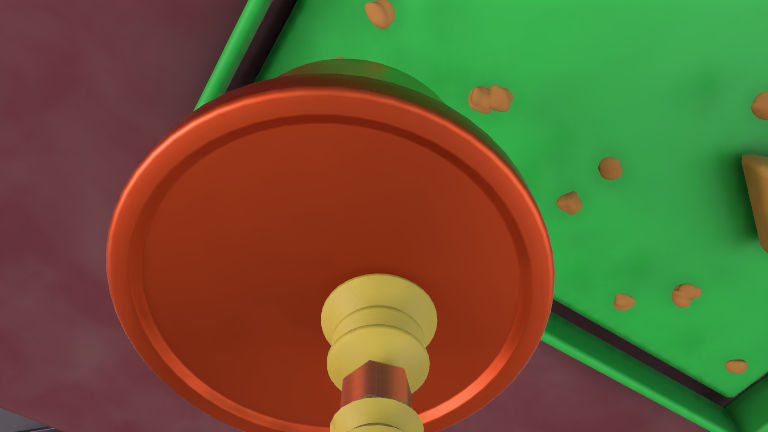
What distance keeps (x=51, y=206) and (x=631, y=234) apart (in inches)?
11.69

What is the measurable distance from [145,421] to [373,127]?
0.349 m

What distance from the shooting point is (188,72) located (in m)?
0.260

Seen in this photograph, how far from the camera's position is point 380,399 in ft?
0.307

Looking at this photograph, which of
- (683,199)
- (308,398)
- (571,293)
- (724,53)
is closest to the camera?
(308,398)

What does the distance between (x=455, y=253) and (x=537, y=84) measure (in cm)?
15.5

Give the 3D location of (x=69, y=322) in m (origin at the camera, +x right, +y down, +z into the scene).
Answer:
(-0.185, 0.063, 0.334)

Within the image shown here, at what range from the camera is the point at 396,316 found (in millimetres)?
112

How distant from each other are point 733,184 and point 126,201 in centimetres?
26.9

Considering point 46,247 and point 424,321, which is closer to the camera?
point 424,321

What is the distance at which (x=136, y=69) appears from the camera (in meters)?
0.260

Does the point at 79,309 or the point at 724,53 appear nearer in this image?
the point at 724,53

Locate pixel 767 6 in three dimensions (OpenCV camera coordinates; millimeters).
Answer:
(155, -85, 231)

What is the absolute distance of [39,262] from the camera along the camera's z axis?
313mm

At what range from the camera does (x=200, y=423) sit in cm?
37.6

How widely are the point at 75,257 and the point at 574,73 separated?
27.3 cm

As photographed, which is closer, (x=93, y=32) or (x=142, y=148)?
(x=93, y=32)

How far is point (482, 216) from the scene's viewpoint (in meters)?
0.112

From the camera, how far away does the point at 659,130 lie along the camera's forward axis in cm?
25.7

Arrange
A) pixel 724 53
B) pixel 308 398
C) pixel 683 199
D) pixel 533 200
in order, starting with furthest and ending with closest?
pixel 683 199 > pixel 724 53 > pixel 308 398 > pixel 533 200

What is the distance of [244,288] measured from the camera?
0.121m

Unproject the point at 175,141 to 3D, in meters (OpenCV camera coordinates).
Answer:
(-0.038, -0.013, 0.103)

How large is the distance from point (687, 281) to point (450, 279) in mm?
232
